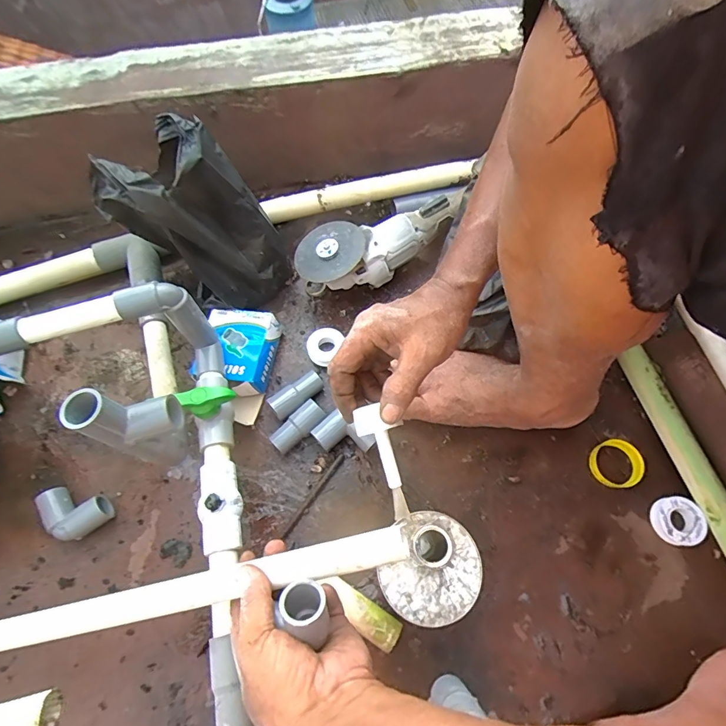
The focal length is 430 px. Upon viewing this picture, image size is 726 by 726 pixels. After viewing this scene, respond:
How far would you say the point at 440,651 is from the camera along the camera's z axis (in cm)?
46.3

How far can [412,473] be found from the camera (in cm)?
52.9

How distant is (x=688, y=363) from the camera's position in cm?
51.4

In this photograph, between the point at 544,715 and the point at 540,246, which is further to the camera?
the point at 544,715

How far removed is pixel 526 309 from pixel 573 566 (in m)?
0.334

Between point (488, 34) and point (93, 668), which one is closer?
point (93, 668)

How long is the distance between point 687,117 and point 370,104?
20.75 inches

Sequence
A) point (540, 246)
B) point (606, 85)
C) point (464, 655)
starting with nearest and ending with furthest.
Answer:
1. point (606, 85)
2. point (540, 246)
3. point (464, 655)

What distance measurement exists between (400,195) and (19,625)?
2.182 feet

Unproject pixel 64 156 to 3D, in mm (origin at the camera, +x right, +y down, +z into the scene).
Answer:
(-406, -281, 582)

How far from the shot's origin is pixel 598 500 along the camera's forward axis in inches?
20.58

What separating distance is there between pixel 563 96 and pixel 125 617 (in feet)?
1.584

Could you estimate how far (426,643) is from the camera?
46.6cm

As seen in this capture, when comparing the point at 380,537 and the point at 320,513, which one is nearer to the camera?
the point at 380,537

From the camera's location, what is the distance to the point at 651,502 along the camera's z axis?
511 millimetres

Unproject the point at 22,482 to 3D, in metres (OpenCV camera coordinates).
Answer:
(-0.428, 0.149, 0.539)

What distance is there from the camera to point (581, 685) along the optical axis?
0.448m

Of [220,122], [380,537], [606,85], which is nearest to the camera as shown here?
[606,85]

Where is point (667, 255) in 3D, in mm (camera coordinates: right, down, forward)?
(151, -54, 213)

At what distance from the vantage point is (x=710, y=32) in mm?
139

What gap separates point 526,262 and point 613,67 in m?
0.135

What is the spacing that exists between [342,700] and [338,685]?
0.010 m

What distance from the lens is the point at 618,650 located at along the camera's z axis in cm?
45.9
